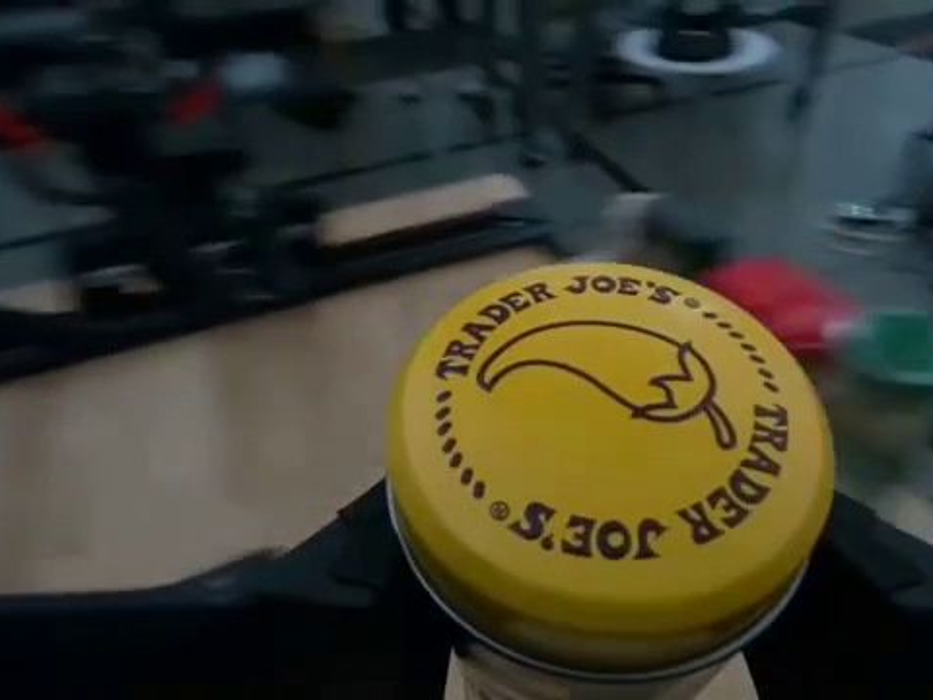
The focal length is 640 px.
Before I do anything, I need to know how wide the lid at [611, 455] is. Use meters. 0.046 m
